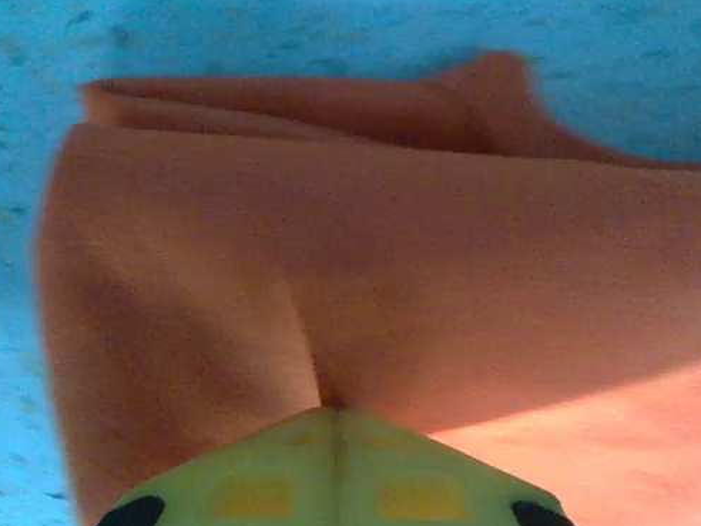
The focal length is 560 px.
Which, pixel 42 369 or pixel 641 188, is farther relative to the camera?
pixel 42 369

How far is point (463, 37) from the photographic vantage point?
0.319 feet

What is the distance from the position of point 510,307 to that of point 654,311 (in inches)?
0.91

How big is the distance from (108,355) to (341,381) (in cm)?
4.2

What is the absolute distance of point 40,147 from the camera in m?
0.090

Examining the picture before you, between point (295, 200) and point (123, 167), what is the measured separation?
2.8cm

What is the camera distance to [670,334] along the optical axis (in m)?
0.091

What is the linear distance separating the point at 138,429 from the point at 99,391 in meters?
0.010

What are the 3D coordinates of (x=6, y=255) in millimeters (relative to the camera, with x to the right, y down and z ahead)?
(-62, -1, 96)

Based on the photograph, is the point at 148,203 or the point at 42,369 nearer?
the point at 148,203

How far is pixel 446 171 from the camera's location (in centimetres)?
8.1

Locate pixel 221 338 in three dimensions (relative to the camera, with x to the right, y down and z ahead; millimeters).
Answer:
(-22, 13, 92)

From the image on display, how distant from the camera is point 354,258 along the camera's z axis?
0.271ft

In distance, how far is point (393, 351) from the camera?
0.288ft

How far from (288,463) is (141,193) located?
0.149ft

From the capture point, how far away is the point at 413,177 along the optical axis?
80mm

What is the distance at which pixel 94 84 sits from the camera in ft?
0.288

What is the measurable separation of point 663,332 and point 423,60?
6.0 cm

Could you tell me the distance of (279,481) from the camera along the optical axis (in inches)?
2.77

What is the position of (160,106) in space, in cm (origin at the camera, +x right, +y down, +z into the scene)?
(-3.0, -2.5, 8.6)
